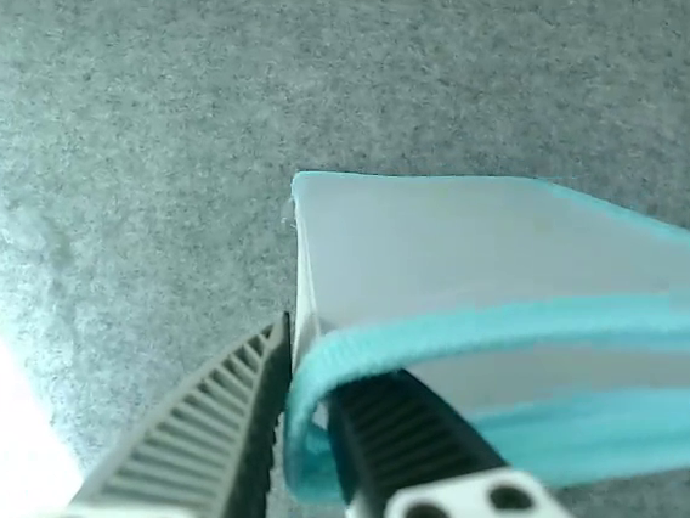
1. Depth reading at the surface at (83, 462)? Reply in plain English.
Estimated at 10.1 inches.
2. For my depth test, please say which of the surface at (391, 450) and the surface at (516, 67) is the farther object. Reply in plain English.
Farther: the surface at (516, 67)
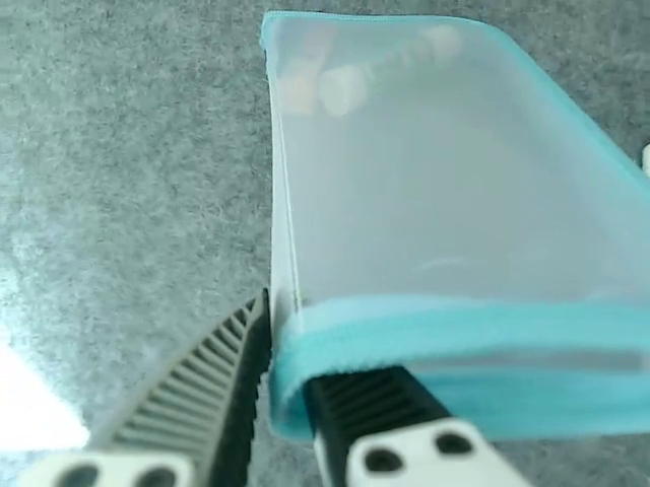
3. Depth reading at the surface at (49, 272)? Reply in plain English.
Estimated at 9.1 inches.
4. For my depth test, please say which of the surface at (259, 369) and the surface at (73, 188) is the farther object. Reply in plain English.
Farther: the surface at (73, 188)
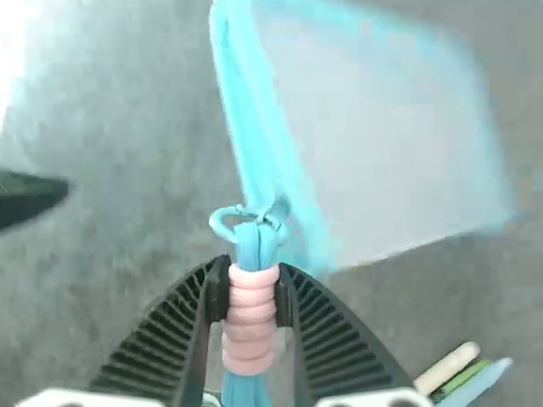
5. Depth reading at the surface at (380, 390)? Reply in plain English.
Estimated at 3.2 inches.
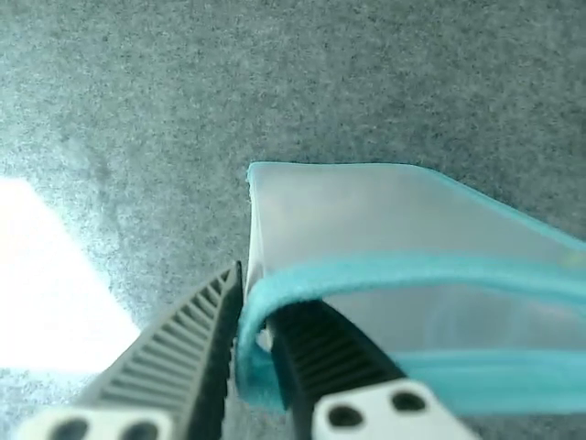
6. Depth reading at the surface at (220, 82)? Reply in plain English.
Estimated at 11.2 inches.
